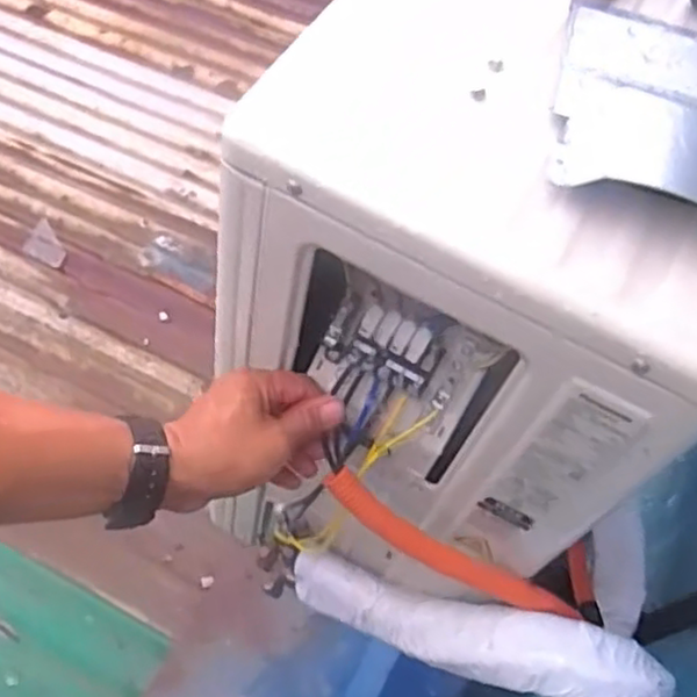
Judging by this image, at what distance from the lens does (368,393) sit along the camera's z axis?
55.1cm

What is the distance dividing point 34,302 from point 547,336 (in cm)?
156.2

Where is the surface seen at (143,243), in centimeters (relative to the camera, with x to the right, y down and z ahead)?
(-47.7, -24.3, 187.3)

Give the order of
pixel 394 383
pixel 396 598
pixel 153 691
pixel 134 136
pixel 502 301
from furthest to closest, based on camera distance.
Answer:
1. pixel 134 136
2. pixel 153 691
3. pixel 396 598
4. pixel 394 383
5. pixel 502 301

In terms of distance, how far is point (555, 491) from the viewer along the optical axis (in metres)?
0.51

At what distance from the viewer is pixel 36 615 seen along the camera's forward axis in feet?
4.50

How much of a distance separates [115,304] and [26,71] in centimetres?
86.6

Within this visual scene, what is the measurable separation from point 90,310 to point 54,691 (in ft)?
2.62

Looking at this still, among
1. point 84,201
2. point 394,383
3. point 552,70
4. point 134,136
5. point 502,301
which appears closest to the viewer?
point 502,301

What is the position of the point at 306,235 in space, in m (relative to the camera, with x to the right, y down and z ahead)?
(-0.023, -0.061, 0.440)

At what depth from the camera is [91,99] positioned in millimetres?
2157

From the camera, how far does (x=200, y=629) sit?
1.39 m

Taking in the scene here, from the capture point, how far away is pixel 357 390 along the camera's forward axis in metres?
0.55

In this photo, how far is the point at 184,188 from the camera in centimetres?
199.4

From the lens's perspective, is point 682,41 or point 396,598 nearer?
point 682,41

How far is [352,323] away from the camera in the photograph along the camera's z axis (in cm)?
53.2

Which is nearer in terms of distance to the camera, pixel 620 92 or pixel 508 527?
pixel 620 92

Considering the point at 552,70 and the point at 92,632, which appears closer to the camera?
the point at 552,70

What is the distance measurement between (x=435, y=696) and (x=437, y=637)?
0.60 metres

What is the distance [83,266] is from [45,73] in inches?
27.98

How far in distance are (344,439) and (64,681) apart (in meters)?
1.02

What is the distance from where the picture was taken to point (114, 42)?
7.547ft

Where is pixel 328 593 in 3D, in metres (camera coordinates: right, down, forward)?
(-0.019, 0.226, 0.734)
